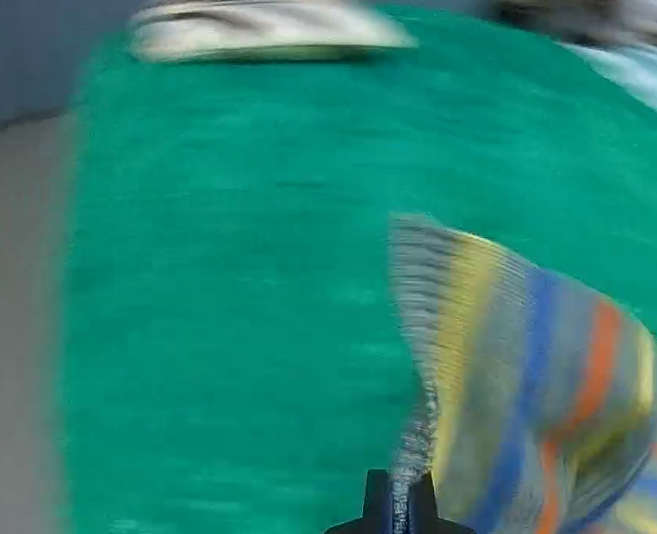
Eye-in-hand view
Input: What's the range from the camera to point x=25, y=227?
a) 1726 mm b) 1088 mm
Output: b
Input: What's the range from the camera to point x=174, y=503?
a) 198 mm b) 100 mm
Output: a
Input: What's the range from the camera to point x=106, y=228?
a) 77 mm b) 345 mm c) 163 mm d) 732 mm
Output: b
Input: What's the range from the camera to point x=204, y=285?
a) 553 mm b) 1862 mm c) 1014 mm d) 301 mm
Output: d
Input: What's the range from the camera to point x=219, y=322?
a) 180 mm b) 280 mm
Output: b
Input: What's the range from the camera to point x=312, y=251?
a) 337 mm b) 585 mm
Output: a
